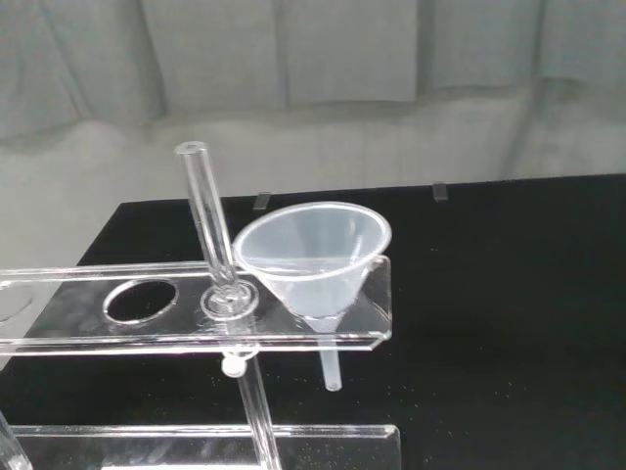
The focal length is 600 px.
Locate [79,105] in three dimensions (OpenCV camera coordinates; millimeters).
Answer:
(-435, -241, 1112)

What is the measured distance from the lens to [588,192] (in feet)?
2.50

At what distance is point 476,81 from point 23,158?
0.90 m

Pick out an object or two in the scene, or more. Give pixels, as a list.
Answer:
- clear funnel stand (117, 333)

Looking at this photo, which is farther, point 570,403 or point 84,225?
point 84,225

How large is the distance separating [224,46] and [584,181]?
0.61 metres

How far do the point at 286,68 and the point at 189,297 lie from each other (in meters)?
0.75

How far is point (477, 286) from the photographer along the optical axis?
2.085ft

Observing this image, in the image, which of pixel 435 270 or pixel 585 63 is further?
pixel 585 63

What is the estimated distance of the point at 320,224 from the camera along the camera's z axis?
368mm

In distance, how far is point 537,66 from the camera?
1082mm

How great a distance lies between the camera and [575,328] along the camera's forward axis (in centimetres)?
57.1

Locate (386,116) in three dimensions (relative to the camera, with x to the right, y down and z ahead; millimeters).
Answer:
(138, -232, 1156)

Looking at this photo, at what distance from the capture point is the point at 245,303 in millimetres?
361

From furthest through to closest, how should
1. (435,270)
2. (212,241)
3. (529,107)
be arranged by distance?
(529,107)
(435,270)
(212,241)

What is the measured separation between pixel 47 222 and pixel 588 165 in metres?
1.16

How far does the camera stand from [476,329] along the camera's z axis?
0.58 meters

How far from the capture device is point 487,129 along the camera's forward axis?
1.19 meters
